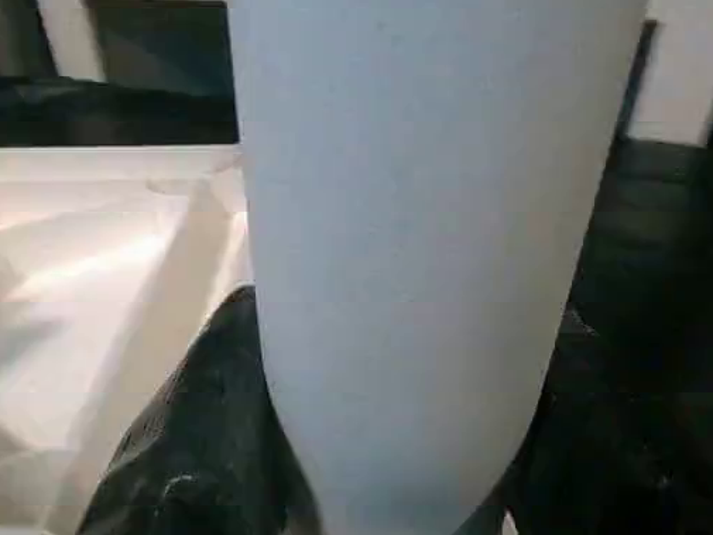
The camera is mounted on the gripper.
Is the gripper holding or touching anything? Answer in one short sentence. I can't tell, because it isn't clear which parts of the view belong to the gripper.
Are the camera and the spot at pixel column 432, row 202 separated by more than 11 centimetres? no
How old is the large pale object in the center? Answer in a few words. Can't tell from the photo.
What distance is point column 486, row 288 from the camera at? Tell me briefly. 5.5 centimetres.
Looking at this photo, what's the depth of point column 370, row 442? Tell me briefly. 6.5 centimetres.
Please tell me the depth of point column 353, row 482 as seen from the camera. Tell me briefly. Depth: 6.9 centimetres.
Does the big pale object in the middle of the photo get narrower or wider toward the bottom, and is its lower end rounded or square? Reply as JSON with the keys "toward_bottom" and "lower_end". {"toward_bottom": "narrower", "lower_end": "rounded"}
